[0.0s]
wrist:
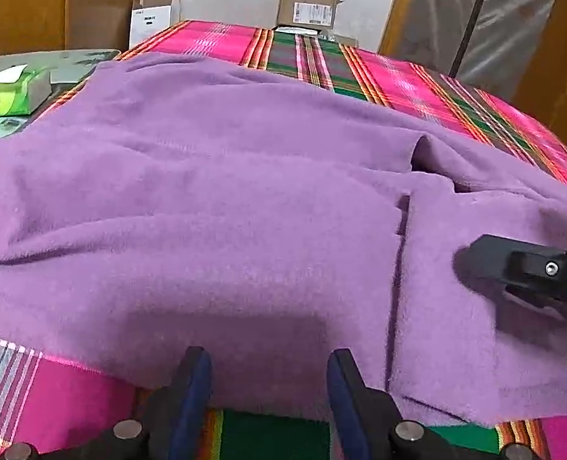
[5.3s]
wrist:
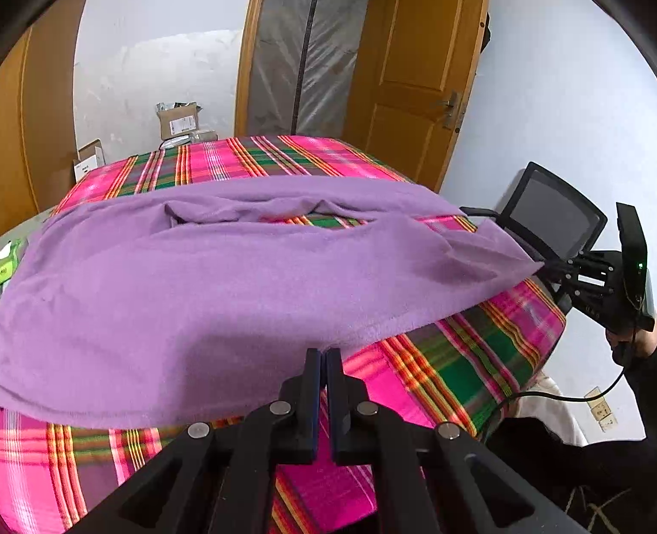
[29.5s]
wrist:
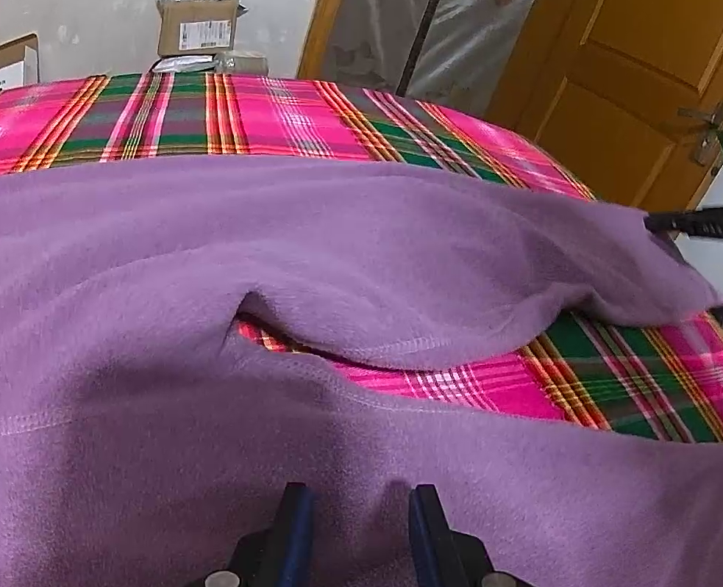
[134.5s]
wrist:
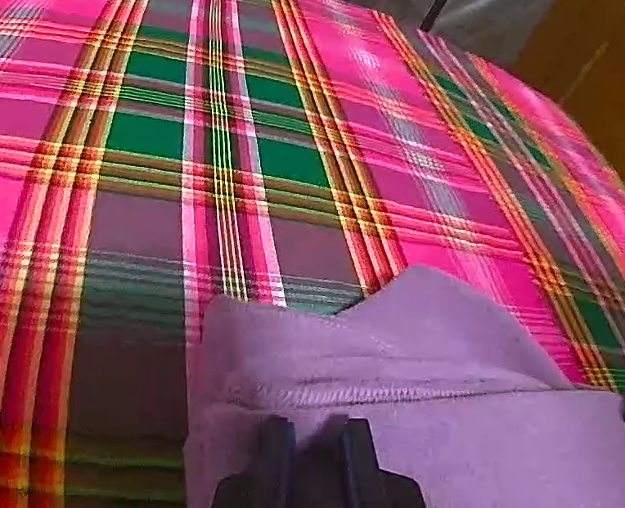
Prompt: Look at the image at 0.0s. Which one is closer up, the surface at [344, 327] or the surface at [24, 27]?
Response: The surface at [344, 327], I think.

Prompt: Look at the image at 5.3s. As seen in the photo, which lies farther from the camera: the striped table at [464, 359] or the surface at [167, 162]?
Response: the surface at [167, 162]

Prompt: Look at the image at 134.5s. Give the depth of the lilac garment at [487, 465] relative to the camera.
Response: 5.1 in from the camera.

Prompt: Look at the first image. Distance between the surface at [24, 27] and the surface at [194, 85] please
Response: The distance is about 34.8 in.

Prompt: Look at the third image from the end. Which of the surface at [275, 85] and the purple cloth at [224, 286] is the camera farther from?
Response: The surface at [275, 85] is farther.

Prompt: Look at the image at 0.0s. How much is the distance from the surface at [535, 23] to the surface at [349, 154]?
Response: Somewhere around 72.9 in.

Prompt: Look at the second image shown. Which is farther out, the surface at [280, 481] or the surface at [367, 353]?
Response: The surface at [367, 353] is further.

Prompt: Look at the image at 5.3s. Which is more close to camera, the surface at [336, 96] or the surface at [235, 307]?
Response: It's the surface at [235, 307].

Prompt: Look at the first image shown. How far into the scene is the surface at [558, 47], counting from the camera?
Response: 47.6 in.

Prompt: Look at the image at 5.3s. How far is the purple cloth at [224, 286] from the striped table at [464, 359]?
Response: roughly 8.1 in

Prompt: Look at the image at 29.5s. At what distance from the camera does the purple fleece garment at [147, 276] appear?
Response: That's 5.9 in.

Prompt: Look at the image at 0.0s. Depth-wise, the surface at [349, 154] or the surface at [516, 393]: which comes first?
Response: That would be the surface at [516, 393].

